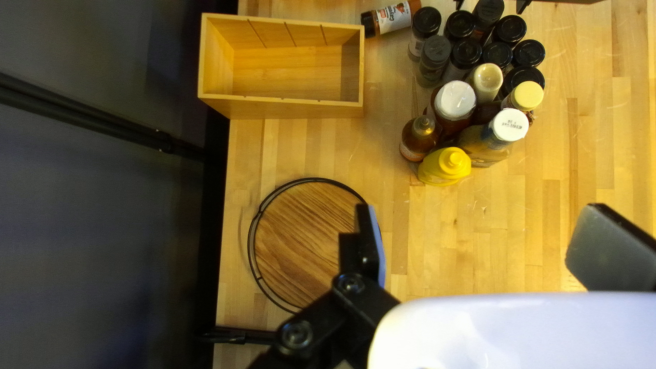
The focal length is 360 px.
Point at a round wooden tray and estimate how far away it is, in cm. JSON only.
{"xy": [306, 213], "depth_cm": 65.4}
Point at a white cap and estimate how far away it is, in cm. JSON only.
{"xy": [456, 96], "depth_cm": 51.1}
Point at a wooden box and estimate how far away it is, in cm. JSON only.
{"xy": [281, 69], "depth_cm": 70.1}
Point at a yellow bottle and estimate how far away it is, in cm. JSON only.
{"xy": [445, 165], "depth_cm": 51.8}
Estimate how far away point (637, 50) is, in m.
0.619
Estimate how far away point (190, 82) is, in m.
0.863
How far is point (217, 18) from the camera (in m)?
0.605
